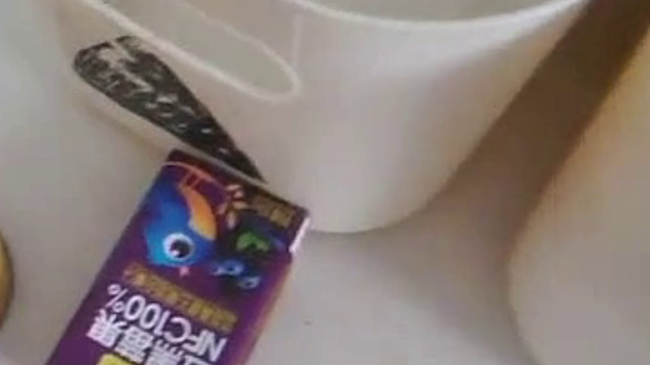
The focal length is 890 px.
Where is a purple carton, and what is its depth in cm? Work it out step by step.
Pixel: (151, 355)
Edges: (104, 265), (253, 344)
Size in pixels = √((253 - 104)² + (344 - 265)²) = 169 px
Physical size ≈ 5.1 cm
Depth = focal length · physical size / size in pixels = 890 · 5.1 / 169 = 26.9 cm
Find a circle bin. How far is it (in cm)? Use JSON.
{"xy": [320, 17], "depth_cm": 16.6}
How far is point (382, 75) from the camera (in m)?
0.186
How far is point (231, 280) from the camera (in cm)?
26.6
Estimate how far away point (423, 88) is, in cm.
19.4
